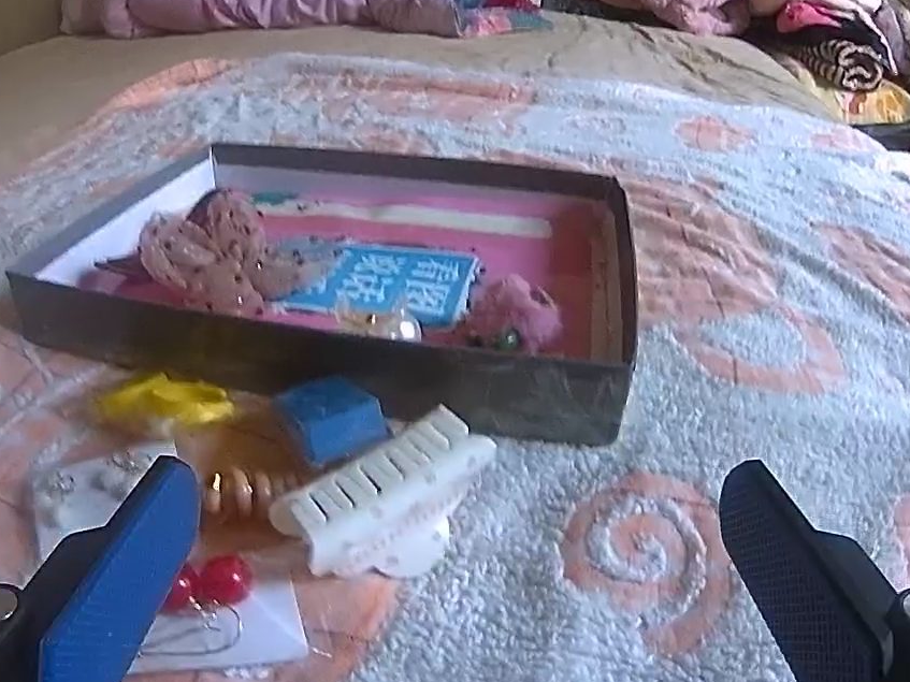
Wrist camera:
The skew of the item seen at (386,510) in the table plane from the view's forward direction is 51°.
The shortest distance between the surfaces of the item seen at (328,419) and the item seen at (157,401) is 2 centimetres.
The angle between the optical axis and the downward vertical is 55°.
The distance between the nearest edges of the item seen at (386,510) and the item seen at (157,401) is 5 centimetres.
